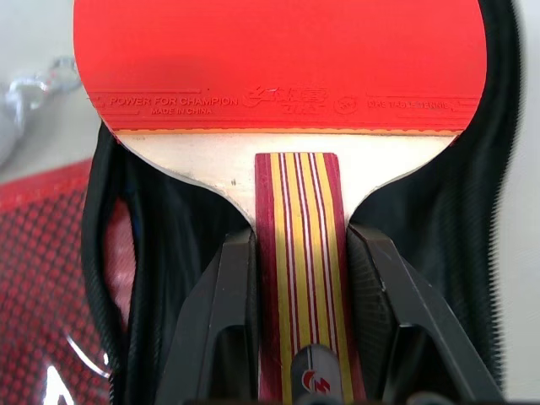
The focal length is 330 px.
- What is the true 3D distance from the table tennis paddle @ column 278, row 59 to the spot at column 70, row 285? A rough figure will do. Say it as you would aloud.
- Eleven centimetres
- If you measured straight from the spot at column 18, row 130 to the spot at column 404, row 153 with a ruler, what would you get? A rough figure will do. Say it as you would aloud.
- Seventeen centimetres
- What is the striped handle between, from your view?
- Your two dark gripper fingers
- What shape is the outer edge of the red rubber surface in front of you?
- Its sides curve inward toward a nearly straight bottom edge.
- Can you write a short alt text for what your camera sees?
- A gripper's dark fingers are on either side of the striped handle of a red table tennis paddle, above an open black case.
